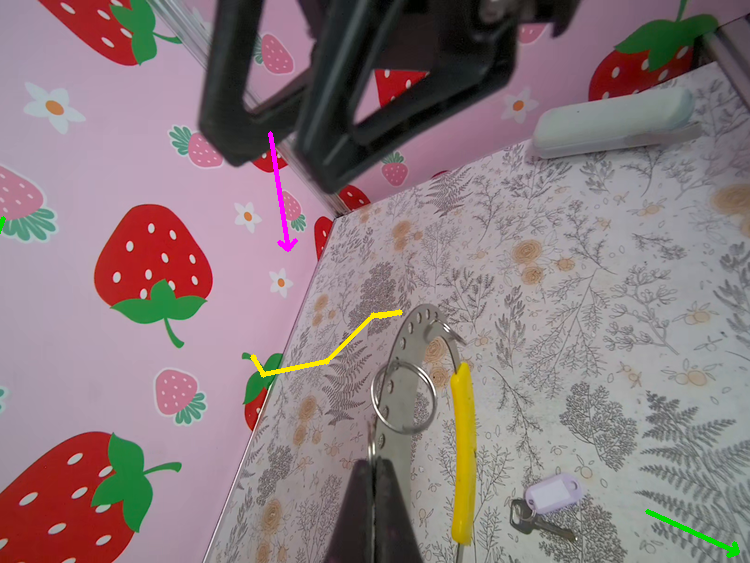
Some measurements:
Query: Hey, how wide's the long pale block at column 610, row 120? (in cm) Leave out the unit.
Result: 6.7
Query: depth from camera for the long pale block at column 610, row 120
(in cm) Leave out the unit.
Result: 42.4
